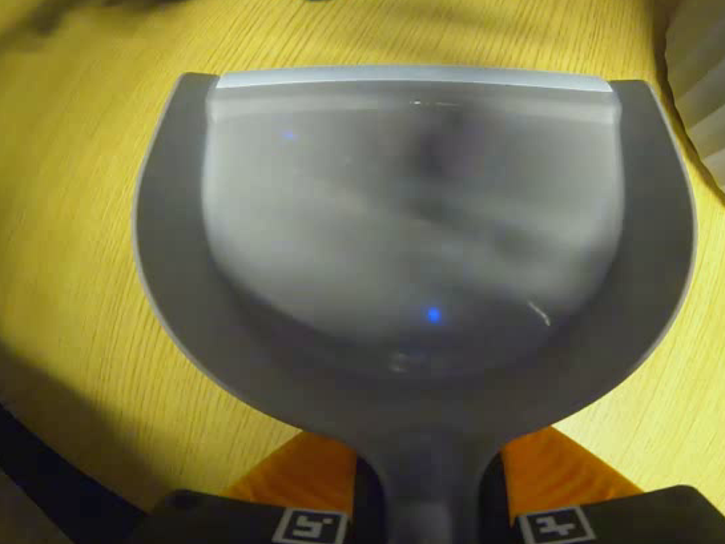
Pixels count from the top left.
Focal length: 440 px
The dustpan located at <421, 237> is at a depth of 16.3 centimeters.
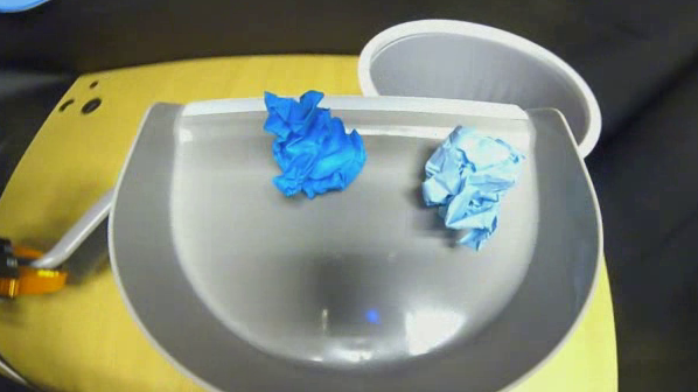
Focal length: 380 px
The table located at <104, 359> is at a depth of 36.7 centimeters.
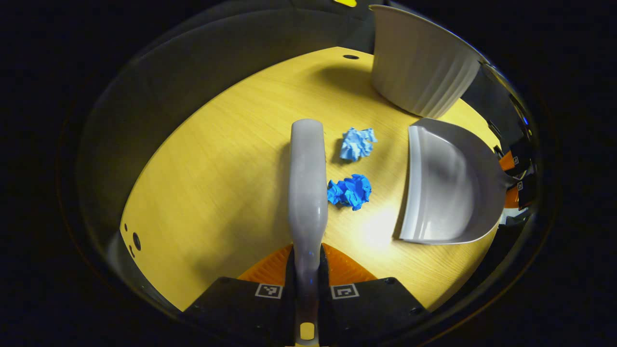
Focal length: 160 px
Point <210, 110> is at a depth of 24.3 centimeters.
